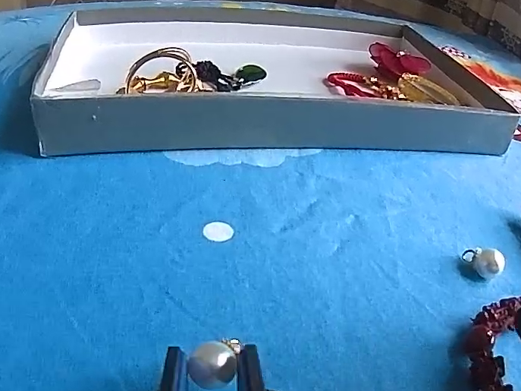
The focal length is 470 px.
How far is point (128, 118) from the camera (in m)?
0.219
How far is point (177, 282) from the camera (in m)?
0.175
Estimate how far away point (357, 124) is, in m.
0.239
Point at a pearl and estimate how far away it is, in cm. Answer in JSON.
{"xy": [212, 363], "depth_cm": 11.7}
